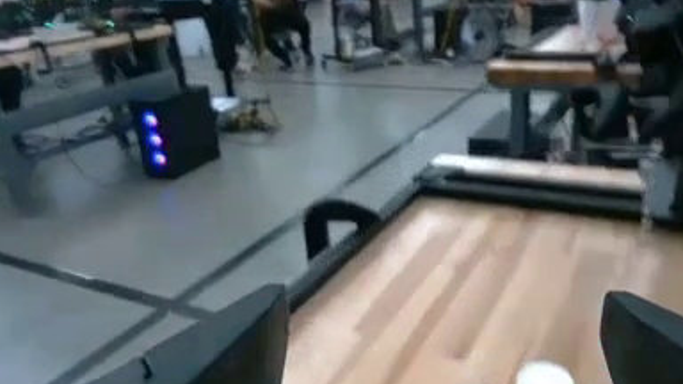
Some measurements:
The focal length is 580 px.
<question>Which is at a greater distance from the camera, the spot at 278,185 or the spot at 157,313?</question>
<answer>My answer is the spot at 278,185.</answer>
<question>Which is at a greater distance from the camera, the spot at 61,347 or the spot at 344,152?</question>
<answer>My answer is the spot at 344,152.</answer>
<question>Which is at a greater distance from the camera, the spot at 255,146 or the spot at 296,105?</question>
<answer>My answer is the spot at 296,105.</answer>
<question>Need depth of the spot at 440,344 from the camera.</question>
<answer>About 52 cm from the camera.</answer>
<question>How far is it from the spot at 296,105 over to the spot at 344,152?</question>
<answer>About 139 cm.</answer>
